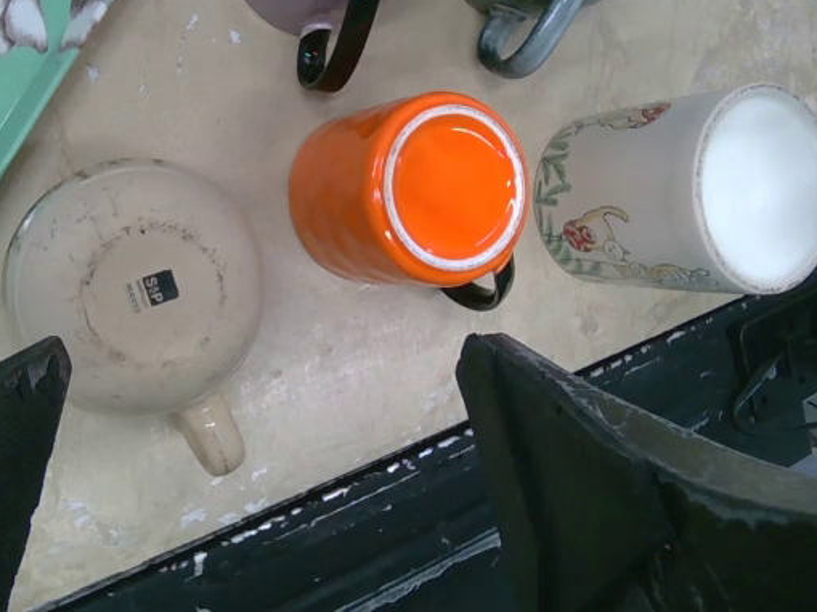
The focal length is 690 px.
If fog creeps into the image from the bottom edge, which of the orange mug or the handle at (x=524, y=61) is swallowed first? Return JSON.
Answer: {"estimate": "the orange mug"}
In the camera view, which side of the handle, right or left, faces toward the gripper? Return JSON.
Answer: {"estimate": "left"}
